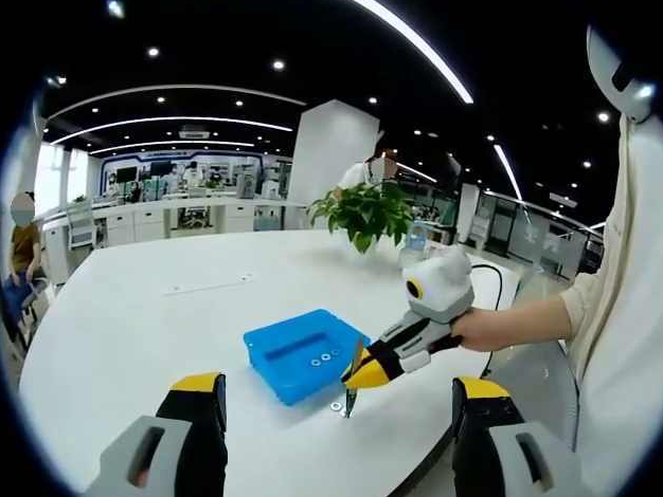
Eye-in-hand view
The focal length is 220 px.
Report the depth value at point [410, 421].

Approximately 223 millimeters.

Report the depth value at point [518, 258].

Approximately 3880 millimeters.

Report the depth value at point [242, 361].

Approximately 303 millimeters.

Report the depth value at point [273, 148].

Approximately 5337 millimeters.

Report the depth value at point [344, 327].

Approximately 365 millimeters.

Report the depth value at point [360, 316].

Approximately 490 millimeters.

